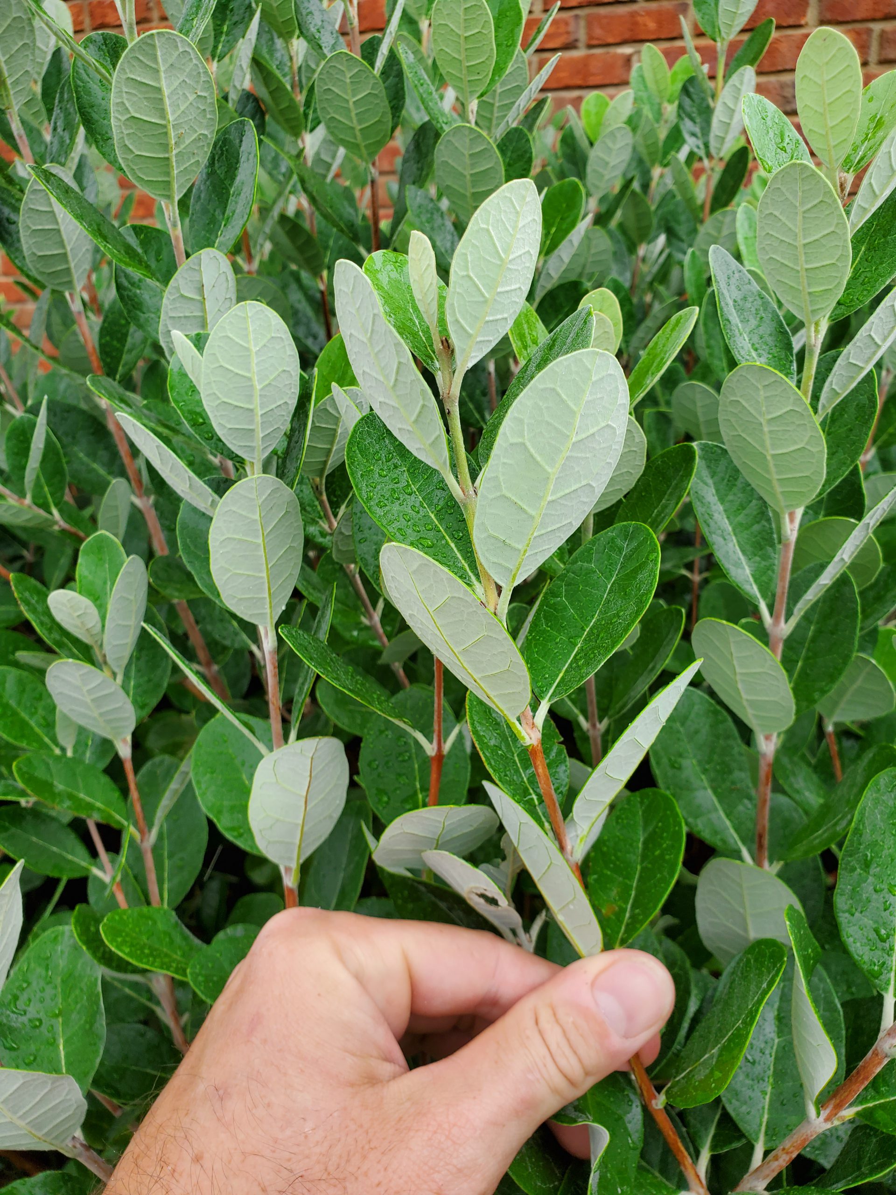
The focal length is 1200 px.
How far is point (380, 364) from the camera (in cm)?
27.6
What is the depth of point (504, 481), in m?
0.272
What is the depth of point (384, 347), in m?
0.274
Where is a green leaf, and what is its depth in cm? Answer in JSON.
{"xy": [549, 464], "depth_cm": 27.0}
